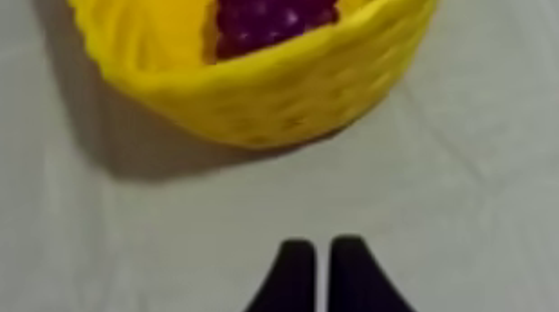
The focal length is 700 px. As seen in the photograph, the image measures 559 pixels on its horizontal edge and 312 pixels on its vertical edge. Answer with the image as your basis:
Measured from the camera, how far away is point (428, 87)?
0.391 meters

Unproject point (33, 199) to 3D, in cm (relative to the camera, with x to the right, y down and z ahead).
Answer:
(-14.6, 2.7, 39.7)

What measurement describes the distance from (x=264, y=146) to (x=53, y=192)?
13.1cm

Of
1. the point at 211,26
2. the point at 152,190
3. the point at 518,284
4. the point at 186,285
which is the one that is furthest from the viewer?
the point at 211,26

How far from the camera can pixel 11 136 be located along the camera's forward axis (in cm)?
41.6

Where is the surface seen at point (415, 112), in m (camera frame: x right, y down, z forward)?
(0.076, -0.024, 0.386)

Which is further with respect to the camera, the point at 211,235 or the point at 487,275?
the point at 211,235

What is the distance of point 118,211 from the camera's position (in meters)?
0.386

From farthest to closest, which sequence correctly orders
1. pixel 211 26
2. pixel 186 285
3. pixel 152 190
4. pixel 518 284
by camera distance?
pixel 211 26, pixel 152 190, pixel 186 285, pixel 518 284

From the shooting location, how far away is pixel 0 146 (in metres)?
0.414

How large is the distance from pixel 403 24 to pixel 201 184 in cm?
14.6

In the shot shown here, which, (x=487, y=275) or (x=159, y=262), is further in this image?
(x=159, y=262)

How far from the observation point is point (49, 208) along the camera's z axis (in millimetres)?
393

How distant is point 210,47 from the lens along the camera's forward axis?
0.416 m

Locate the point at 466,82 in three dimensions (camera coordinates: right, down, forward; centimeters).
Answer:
(10.7, -4.2, 38.9)

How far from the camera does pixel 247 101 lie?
11.95 inches

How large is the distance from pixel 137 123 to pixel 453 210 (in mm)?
188

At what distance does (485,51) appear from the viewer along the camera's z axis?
395 millimetres

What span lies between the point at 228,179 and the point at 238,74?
0.379ft

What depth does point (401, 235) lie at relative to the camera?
0.359m

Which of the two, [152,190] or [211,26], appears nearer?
[152,190]

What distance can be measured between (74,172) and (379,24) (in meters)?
0.206

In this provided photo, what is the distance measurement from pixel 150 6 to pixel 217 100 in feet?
0.533
